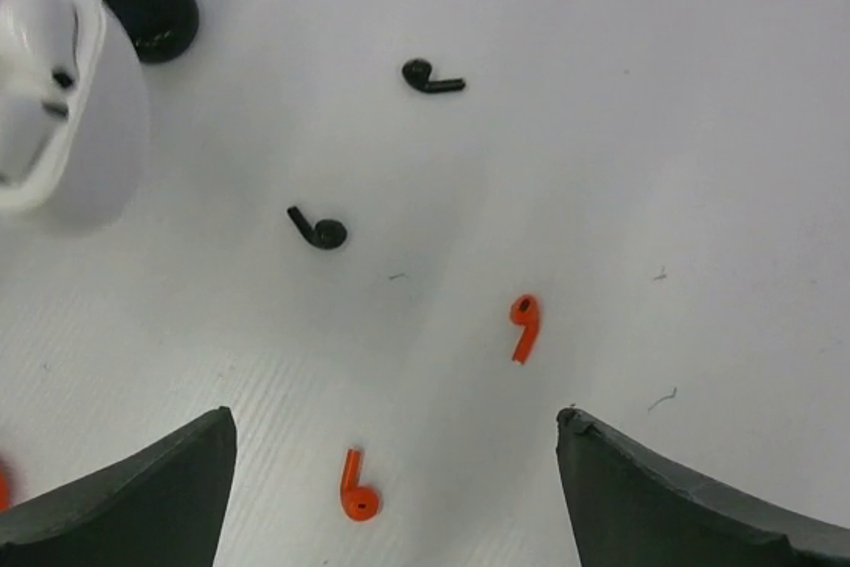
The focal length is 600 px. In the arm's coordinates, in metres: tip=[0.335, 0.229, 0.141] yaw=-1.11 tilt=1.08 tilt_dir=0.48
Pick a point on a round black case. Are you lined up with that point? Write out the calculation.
Round black case: pixel (150, 14)
Where the gripper would land, going straight down: (411, 442)
Offset right in the picture ≈ -0.128 m
Offset up in the picture ≈ 0.212 m
Picture right, in the arm's axes = (cos(yaw), sin(yaw)) = (cos(-1.11), sin(-1.11)) = (0.445, -0.896)
Picture up, in the arm's axes = (-sin(yaw), cos(yaw)) = (0.896, 0.445)
Move = offset right × picture right + offset up × picture up = -0.128 × (0.445, -0.896) + 0.212 × (0.896, 0.445) = (0.133, 0.209) m
New position = tip + move = (0.335, 0.229) + (0.133, 0.209) = (0.468, 0.438) m
Length of the move = √(0.133² + 0.209²) = 0.248 m
Lined up (within 0.02 m)? 0.248 ≥ 0.02, so no
